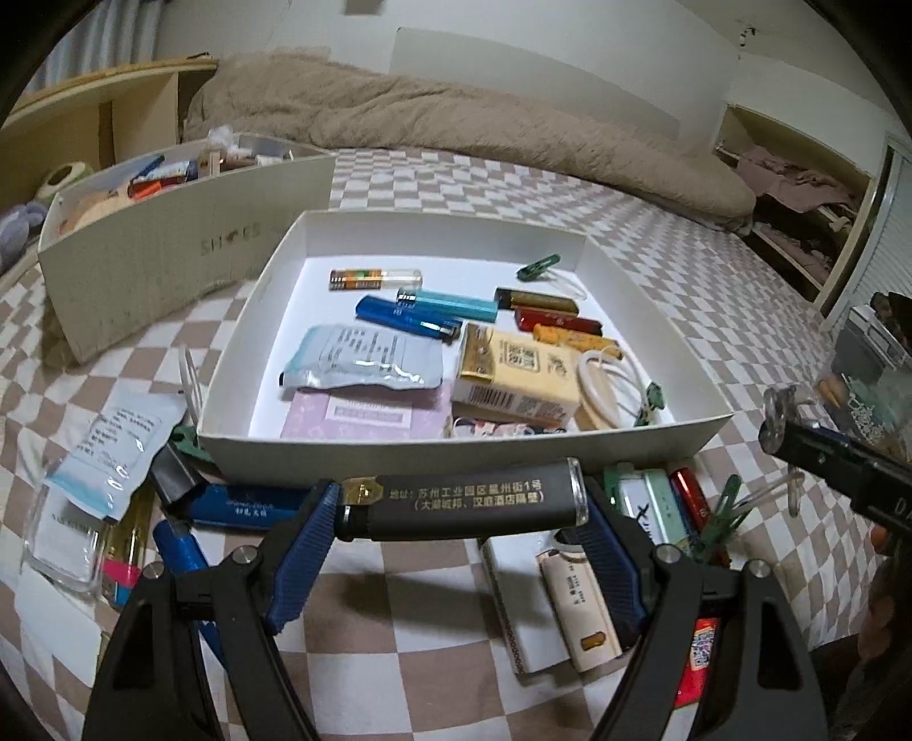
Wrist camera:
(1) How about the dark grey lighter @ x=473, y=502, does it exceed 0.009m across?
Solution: yes
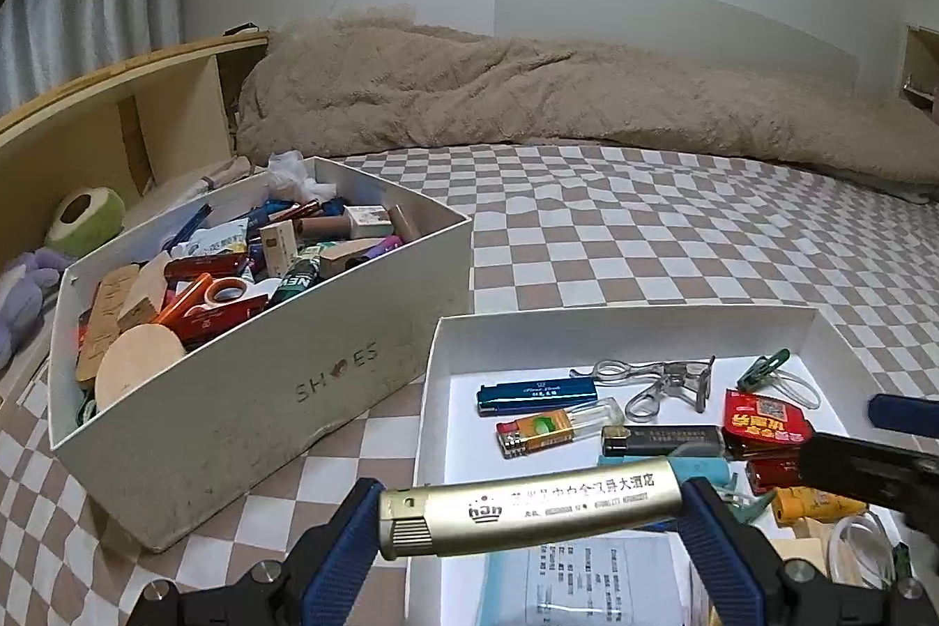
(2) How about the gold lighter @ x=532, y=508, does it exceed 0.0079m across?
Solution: yes
